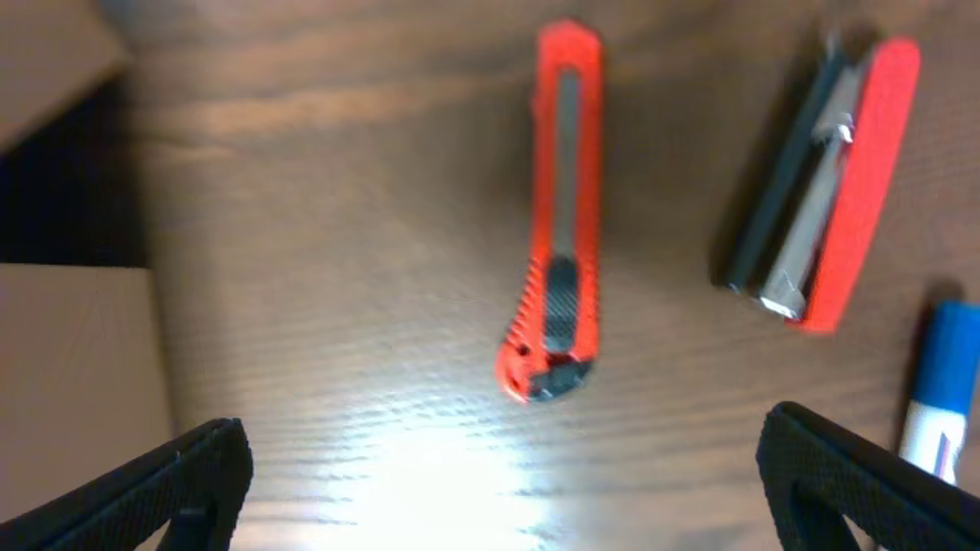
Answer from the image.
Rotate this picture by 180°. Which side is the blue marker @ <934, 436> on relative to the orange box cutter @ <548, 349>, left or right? Left
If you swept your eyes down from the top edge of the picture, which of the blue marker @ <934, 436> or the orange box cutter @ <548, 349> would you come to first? The orange box cutter
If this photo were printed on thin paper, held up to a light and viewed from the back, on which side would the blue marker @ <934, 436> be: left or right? Left
